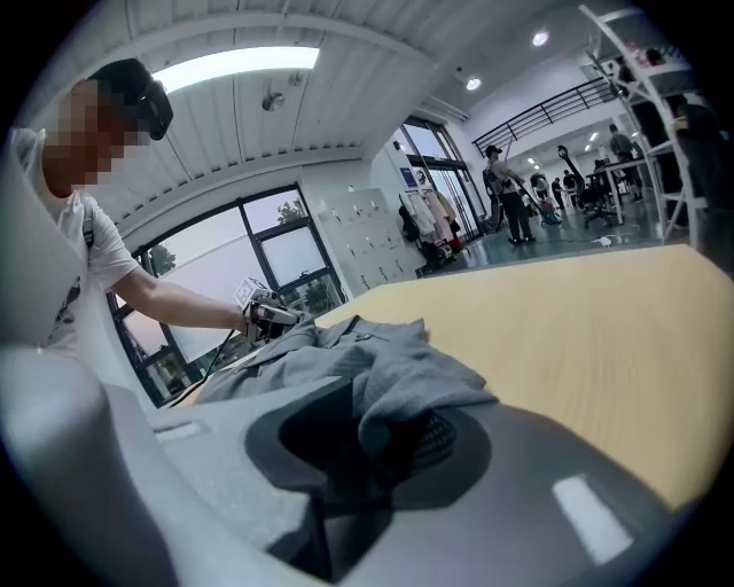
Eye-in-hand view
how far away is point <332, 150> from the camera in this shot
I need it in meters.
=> 2.3 m or so.
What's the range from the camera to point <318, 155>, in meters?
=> Roughly 2.2 m from the viewpoint.
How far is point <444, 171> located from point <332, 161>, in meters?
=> roughly 3.7 m
